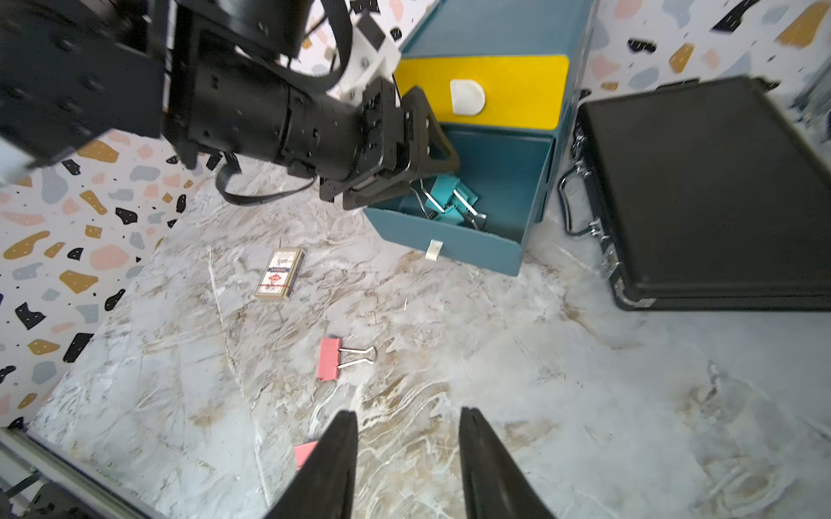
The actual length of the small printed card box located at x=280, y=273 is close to 3.6 in.
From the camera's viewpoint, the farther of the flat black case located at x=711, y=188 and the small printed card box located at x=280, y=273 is the small printed card box.
